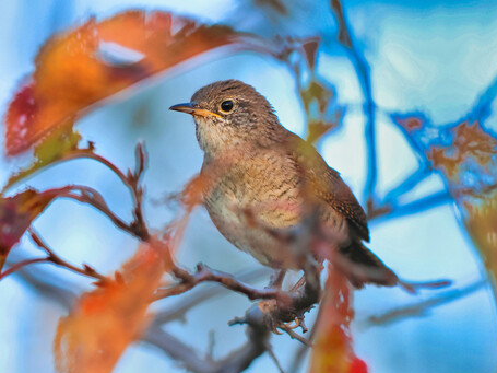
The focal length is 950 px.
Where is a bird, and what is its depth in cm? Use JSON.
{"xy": [276, 185], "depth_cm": 37.2}
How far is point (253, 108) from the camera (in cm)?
43.4
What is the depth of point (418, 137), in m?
0.260
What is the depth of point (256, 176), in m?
0.379
